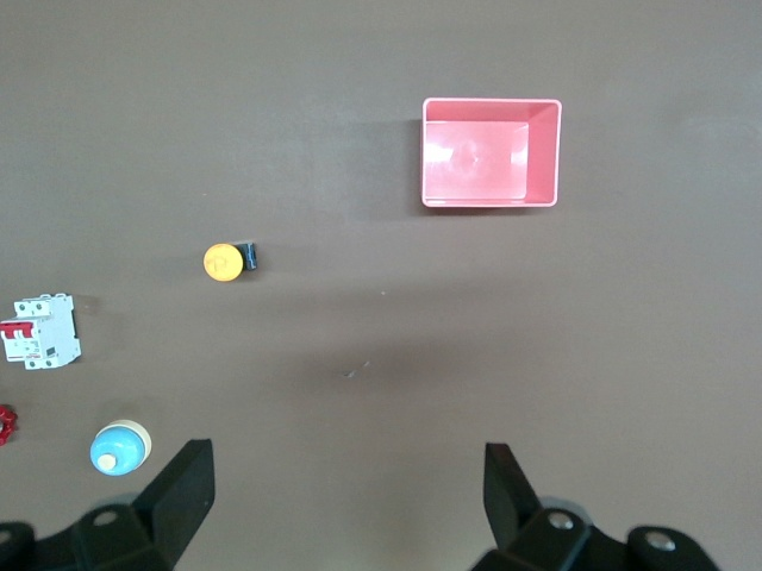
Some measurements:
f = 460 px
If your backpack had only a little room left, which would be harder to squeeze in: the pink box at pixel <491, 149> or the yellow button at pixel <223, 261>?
the pink box

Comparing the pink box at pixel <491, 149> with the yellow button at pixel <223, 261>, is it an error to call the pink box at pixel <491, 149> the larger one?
no

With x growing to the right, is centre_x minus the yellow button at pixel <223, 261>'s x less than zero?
no

